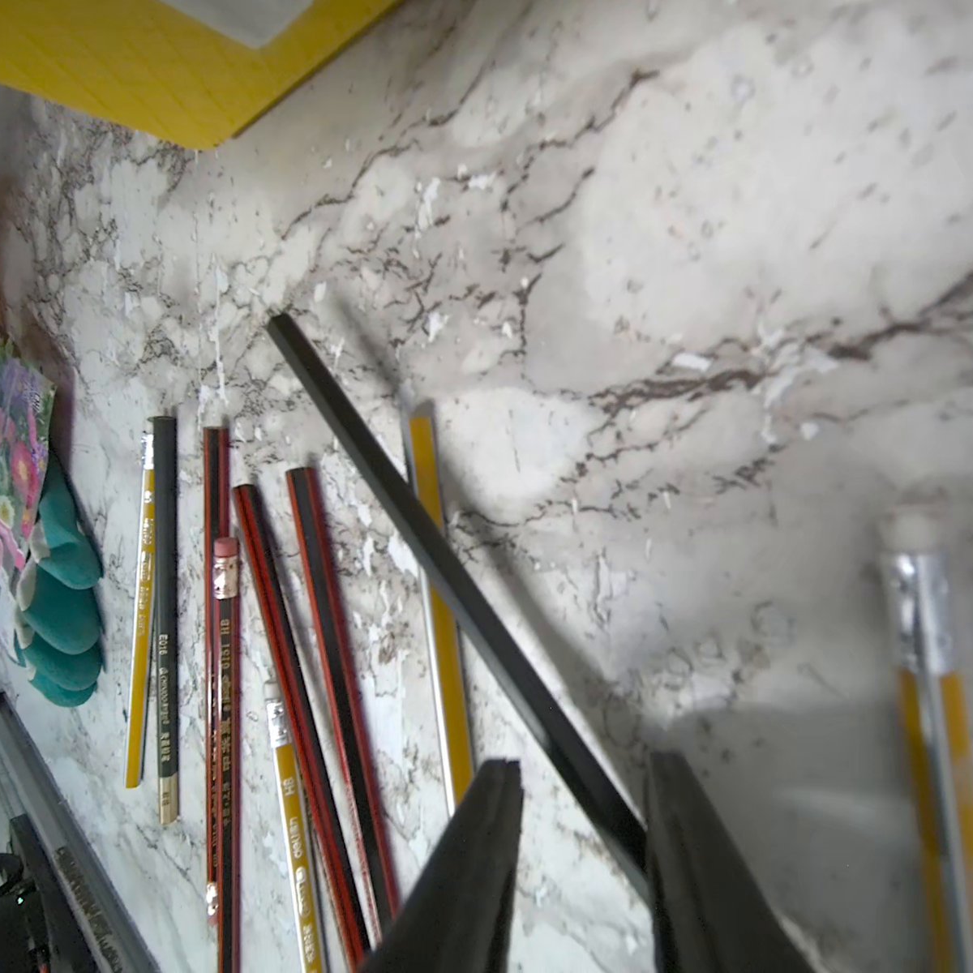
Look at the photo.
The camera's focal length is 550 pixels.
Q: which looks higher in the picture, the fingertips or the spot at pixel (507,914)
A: The fingertips are higher in the picture.
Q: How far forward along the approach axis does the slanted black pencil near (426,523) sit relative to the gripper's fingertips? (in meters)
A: That'd be 0.040 meters.
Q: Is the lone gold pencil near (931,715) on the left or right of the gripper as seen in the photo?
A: Right, I think.
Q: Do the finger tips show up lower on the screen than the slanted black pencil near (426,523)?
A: Yes.
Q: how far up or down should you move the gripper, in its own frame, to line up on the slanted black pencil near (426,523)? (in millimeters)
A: Shift 28 millimeters up.
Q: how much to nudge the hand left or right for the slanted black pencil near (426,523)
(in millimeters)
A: I'd say 32 millimeters to the left.
